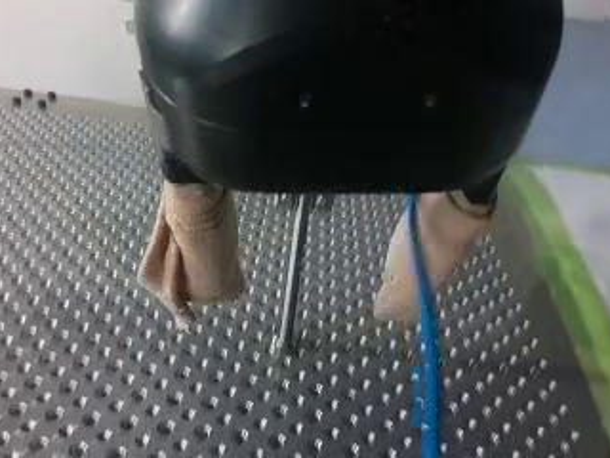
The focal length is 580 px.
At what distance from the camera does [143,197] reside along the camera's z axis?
518mm

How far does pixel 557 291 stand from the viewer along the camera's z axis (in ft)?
1.536

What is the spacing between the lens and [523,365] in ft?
1.266

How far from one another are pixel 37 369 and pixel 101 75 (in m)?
0.894

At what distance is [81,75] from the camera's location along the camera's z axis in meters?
1.109

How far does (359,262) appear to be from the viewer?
46.7cm

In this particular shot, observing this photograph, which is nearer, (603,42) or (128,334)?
(128,334)

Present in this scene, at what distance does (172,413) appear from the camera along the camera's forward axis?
12.41 inches

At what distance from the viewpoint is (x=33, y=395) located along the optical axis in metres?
0.313

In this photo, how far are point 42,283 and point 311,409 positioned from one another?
0.210m

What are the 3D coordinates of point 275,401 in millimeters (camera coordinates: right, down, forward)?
(-17, 100, 332)

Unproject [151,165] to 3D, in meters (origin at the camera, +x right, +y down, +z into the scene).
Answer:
(-0.154, -0.064, 0.578)

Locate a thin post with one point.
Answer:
(298, 241)

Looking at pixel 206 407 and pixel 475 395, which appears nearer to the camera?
pixel 206 407

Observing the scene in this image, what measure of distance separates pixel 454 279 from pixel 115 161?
34.5 cm

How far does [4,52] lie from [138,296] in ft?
2.971

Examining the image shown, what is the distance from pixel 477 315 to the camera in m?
0.426
